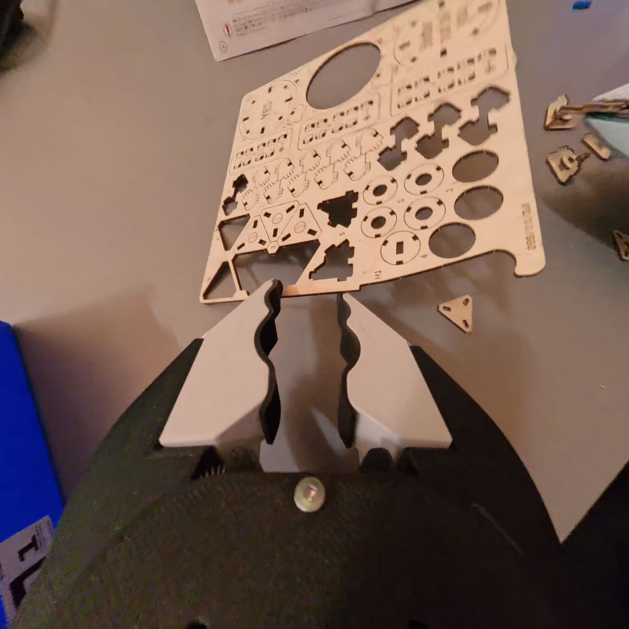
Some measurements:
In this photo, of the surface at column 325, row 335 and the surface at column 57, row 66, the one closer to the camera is the surface at column 325, row 335.
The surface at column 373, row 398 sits 7 cm from the camera.
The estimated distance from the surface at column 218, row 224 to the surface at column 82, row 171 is 11 cm.
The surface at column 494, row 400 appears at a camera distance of 19 cm.
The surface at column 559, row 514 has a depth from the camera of 17 cm.
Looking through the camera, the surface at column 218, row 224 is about 19 cm away.
